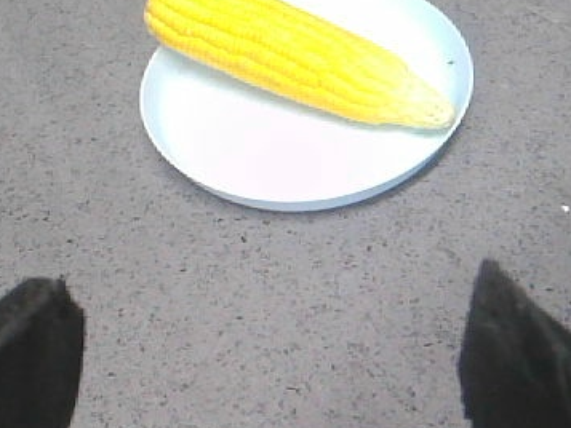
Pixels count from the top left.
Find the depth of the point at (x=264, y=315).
~362 millimetres
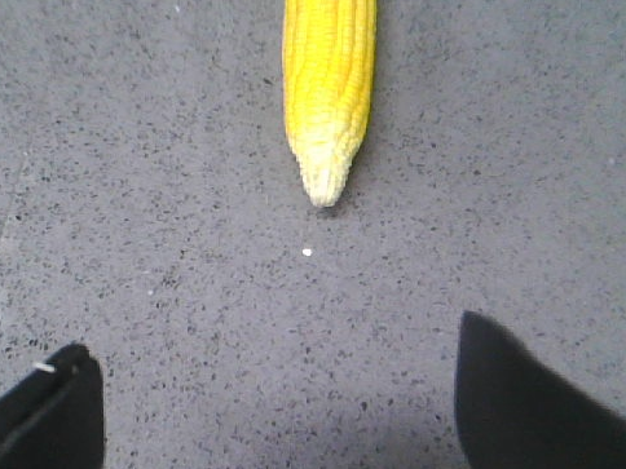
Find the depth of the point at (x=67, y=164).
~322 millimetres
